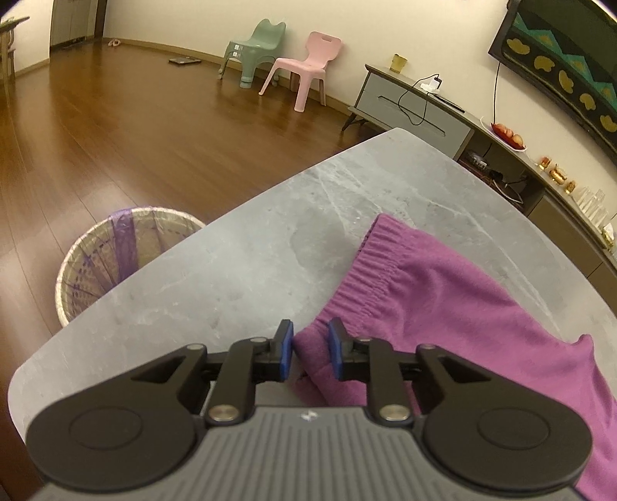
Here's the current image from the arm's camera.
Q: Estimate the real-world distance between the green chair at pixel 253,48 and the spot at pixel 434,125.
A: I'd say 1360 mm.
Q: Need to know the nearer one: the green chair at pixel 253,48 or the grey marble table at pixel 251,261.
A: The grey marble table is in front.
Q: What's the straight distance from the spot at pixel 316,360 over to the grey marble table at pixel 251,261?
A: Around 91 mm.
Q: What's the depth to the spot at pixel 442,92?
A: I'd estimate 1389 mm.
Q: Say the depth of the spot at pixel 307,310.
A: The camera is 188 mm from the spot at pixel 307,310.
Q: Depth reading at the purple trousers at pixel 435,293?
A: 173 mm.
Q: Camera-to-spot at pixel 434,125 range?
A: Roughly 1251 mm.
